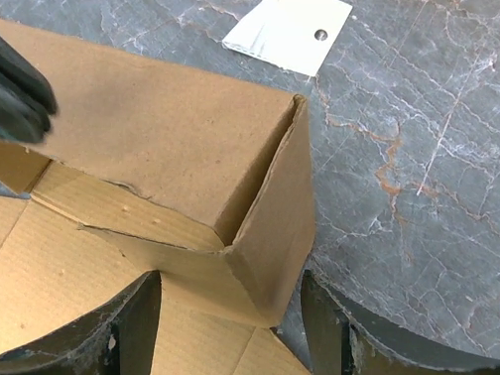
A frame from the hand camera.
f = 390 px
Report the distance the white paper tag at <291, 31> lies ahead of the fingertips along the gripper's heading.
Around 6.3 inches
L/R offset to the box at <179, 174> from the tips?
0.5 inches left
Relative to where the hand is now, is the white paper tag at <291, 31> left or right?
Right
